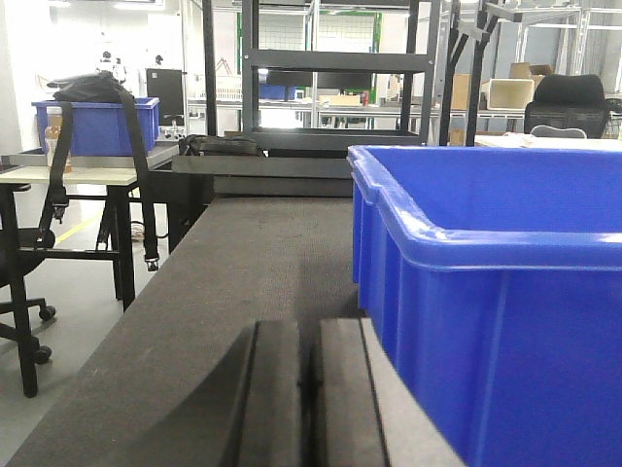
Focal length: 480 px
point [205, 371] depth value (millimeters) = 405
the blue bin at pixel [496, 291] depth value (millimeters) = 234
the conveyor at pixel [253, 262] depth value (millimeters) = 657
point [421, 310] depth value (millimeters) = 245
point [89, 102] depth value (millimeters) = 1397
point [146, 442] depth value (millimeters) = 65
